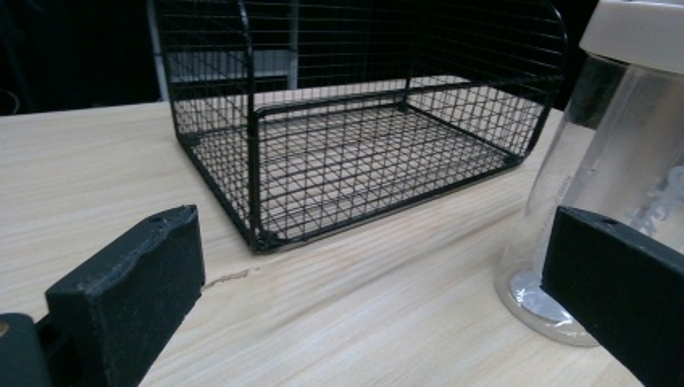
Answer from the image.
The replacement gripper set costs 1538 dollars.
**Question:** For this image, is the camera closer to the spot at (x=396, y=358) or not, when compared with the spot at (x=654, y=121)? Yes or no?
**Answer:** No.

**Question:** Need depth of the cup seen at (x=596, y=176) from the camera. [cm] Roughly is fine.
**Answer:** 15

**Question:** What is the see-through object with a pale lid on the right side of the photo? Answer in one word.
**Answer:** Bottle

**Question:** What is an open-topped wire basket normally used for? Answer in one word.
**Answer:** Storage

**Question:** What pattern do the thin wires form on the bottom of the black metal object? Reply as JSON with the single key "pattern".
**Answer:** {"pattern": "grid"}

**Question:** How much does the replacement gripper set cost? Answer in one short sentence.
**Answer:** The replacement gripper set costs 1538 dollars.

